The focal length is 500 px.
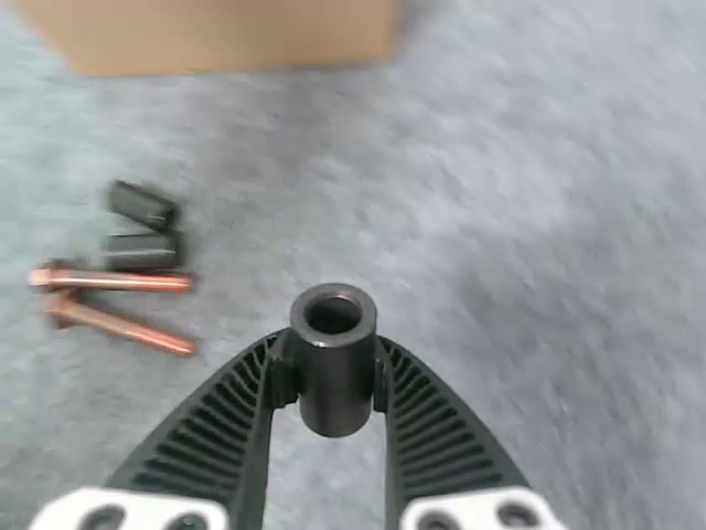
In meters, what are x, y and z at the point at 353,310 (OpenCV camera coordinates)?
(-0.002, 0.011, 0.116)

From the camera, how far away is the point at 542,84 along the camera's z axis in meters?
0.27

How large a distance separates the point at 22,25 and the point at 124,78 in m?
0.09

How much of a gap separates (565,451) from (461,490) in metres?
0.16

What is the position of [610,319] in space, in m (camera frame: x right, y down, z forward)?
(0.113, 0.025, 0.229)

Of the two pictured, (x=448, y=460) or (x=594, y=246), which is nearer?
(x=448, y=460)

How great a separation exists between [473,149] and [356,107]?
68 millimetres

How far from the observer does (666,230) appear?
0.782ft

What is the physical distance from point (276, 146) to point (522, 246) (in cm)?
13.9

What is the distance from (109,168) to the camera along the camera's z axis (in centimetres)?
27.3

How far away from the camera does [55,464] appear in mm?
228

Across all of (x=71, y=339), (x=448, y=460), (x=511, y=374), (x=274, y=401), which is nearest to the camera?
(x=448, y=460)

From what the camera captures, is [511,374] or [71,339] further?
[71,339]

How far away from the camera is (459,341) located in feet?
0.76

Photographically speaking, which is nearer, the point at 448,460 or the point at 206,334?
the point at 448,460

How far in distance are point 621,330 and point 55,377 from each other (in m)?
0.27

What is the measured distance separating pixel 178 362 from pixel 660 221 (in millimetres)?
241

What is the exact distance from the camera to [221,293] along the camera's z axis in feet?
0.81

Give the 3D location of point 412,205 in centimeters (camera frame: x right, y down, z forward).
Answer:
(2.5, -3.0, 25.3)

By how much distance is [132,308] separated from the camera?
0.814ft

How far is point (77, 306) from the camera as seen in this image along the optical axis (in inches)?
9.34

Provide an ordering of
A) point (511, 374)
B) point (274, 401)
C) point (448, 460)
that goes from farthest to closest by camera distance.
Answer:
1. point (511, 374)
2. point (274, 401)
3. point (448, 460)

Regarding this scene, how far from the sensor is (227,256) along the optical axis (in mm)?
252
